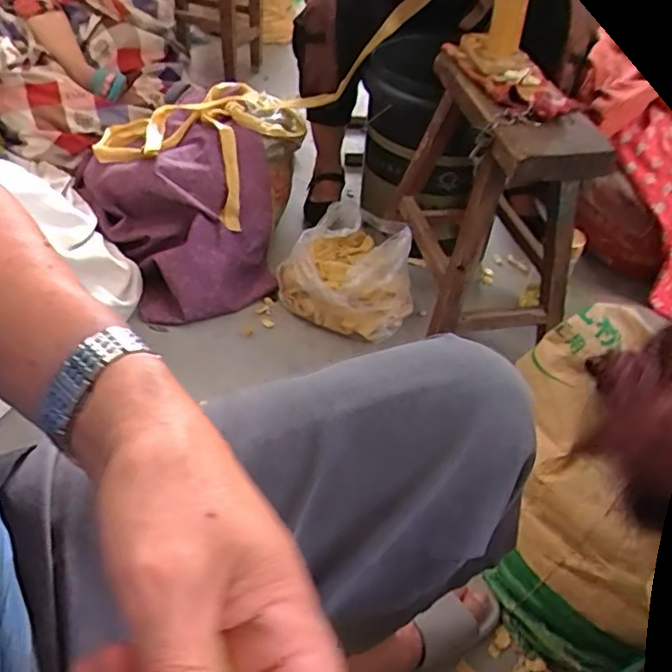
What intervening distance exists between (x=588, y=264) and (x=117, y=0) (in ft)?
4.796

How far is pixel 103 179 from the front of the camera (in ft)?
3.868

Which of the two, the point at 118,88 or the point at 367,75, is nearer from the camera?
the point at 367,75

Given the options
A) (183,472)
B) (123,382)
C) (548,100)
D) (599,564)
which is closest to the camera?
(183,472)

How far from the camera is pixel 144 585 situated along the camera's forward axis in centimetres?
18.3

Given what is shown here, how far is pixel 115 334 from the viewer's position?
0.252 meters

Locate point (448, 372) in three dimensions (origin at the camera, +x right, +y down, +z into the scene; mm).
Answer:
(69, 22, 358)

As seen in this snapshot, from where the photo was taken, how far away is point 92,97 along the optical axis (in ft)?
4.823

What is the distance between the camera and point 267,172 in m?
1.209

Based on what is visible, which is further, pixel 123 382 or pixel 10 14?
pixel 10 14

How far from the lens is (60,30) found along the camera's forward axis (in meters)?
1.579

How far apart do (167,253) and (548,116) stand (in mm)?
675

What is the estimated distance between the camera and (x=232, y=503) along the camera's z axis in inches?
8.21

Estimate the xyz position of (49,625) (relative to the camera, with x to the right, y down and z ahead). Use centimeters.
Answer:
(-14.5, 14.6, 29.6)

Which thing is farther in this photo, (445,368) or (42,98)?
(42,98)

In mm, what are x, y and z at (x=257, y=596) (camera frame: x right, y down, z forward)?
(-26, 87, 195)

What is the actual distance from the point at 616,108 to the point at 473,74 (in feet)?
1.476

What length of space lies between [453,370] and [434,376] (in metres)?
0.013

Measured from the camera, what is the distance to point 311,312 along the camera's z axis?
1.091 meters

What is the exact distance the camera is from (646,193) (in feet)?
3.758

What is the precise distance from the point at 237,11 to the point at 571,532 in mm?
1921

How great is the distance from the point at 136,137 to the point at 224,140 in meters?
0.232

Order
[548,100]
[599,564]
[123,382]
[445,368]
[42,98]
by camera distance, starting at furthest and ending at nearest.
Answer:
[42,98]
[548,100]
[599,564]
[445,368]
[123,382]
